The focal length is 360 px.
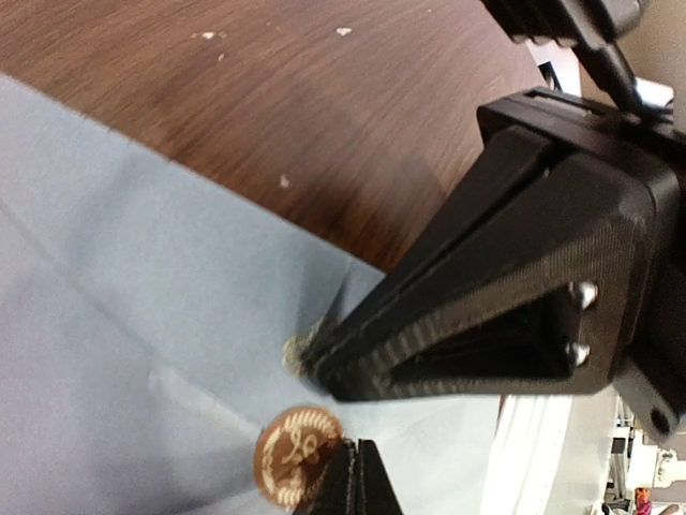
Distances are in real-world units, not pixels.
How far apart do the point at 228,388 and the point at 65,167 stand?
6.1cm

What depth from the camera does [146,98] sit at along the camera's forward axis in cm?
7.1

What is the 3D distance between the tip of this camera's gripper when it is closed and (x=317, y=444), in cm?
1.2

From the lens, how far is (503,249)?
6.3 cm

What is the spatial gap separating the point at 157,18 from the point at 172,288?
74mm

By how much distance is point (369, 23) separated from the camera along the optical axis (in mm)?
136

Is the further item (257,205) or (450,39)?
(450,39)

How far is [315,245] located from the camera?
100mm

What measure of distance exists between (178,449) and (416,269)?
0.217 ft

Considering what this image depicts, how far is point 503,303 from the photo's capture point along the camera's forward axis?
0.06m

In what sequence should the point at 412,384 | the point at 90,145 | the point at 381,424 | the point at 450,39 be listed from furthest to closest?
the point at 450,39
the point at 381,424
the point at 412,384
the point at 90,145

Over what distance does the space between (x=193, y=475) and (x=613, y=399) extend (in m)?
0.66

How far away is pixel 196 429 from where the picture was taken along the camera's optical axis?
0.230ft

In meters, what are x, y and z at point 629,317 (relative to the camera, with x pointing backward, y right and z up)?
(-0.061, 0.059, -0.010)

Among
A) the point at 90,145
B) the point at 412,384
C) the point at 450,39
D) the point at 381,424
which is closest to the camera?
the point at 90,145

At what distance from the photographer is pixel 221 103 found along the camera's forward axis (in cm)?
8.5

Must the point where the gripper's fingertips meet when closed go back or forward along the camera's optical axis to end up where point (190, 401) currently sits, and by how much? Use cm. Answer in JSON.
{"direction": "back", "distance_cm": 2.3}

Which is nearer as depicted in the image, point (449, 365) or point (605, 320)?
point (605, 320)

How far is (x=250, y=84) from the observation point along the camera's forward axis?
3.62 inches

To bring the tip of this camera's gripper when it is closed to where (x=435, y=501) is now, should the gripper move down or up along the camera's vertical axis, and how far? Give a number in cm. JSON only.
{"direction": "down", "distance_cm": 4.1}

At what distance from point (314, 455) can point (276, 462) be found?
0.01m

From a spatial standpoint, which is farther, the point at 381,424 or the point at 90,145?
the point at 381,424

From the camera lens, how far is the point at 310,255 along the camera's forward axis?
0.10 metres

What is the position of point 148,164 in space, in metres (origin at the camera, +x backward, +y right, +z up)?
(-0.070, -0.046, 0.023)

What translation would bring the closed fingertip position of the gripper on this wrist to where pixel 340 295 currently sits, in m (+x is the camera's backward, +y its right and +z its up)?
(-0.010, -0.004, 0.045)

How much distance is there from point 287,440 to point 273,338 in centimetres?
2.7

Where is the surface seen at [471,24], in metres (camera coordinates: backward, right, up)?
(-0.228, 0.093, 0.190)
